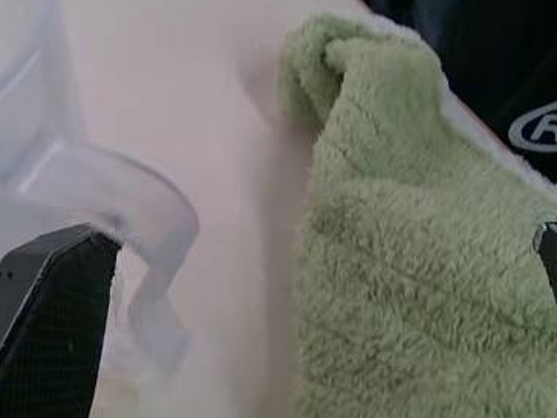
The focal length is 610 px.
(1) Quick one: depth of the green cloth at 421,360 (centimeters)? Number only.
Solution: 13
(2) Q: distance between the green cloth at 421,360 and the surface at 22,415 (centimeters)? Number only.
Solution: 9
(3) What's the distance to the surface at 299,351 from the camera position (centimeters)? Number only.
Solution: 14
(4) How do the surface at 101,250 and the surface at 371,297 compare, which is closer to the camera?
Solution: surface at 101,250
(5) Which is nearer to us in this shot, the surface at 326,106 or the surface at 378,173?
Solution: surface at 378,173
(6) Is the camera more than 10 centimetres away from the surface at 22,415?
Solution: No
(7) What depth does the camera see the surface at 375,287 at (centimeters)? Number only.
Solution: 15
